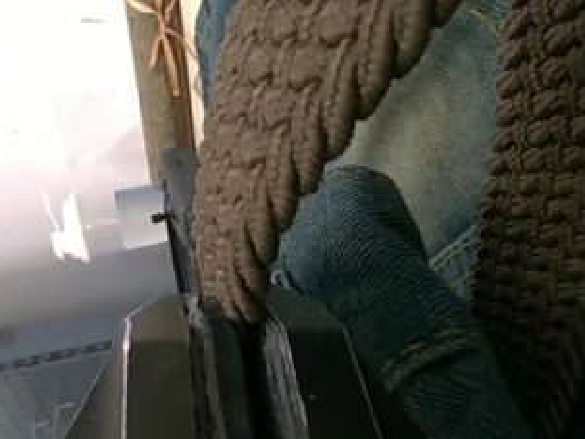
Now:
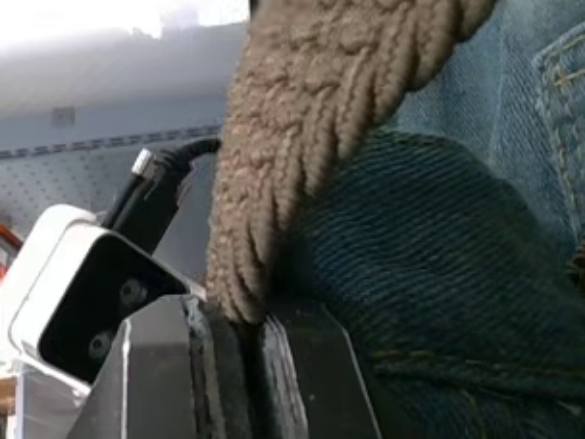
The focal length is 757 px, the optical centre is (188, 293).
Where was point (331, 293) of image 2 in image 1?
on the gripper
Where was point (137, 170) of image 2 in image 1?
hidden
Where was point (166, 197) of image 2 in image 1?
out of view
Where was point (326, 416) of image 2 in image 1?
on the gripper
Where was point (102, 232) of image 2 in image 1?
out of view
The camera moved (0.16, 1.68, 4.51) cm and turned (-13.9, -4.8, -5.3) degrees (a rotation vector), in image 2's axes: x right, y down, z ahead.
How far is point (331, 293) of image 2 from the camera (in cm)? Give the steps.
Same point in image 1: it moves with the camera, so can't triangulate
Depth by eye: about 9.7 cm
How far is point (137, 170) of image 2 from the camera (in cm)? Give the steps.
Same point in image 1: hidden, so can't triangulate
Depth by eye: about 22.4 cm
